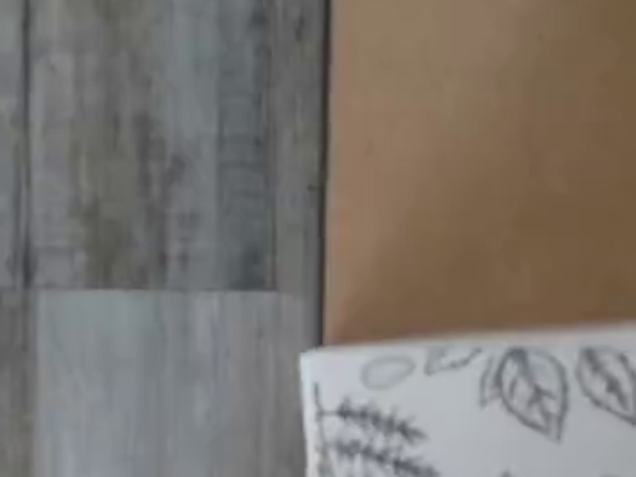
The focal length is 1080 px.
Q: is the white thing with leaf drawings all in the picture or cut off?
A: cut off by the edge
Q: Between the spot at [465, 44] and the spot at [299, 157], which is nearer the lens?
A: The spot at [465, 44].
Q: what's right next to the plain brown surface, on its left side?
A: grey wood-look planks
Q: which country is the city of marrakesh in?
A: marrakesh is in morocco.
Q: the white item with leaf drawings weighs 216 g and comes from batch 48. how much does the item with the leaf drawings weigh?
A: it weighs 216 g.
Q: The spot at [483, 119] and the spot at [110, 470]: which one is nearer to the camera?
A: The spot at [483, 119].
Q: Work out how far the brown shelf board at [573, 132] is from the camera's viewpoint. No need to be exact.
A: 12 inches.
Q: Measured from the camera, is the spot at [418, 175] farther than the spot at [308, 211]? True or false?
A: False.
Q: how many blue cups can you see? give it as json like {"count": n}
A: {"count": 0}
